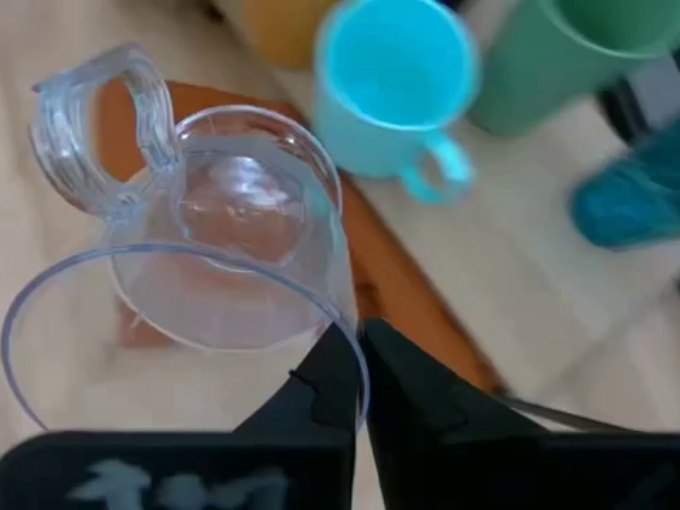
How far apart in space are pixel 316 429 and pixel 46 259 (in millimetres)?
351

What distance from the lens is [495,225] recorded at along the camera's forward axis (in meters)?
0.356

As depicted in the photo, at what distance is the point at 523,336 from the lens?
35.0 cm

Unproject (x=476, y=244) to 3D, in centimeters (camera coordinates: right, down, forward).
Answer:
(10.3, -0.8, 35.1)

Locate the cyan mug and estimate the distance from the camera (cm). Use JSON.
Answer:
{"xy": [403, 71], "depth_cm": 28.9}

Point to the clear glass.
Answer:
(217, 233)

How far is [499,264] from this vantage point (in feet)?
1.162

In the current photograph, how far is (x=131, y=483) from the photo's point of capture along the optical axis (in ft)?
0.111

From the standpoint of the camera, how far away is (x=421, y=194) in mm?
328

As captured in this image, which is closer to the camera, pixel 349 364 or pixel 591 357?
pixel 349 364

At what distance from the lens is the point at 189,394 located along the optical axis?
0.320 meters

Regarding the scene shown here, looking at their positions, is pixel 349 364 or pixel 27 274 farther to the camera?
pixel 27 274

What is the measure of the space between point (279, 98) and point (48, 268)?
0.226 meters

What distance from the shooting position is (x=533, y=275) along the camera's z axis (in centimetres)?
35.9

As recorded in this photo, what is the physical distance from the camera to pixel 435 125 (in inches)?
9.74

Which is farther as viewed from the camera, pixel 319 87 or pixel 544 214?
pixel 544 214

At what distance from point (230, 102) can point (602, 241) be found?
0.314m

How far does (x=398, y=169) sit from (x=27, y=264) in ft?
0.928

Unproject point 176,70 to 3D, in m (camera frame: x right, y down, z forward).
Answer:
(-0.137, -0.155, 0.373)
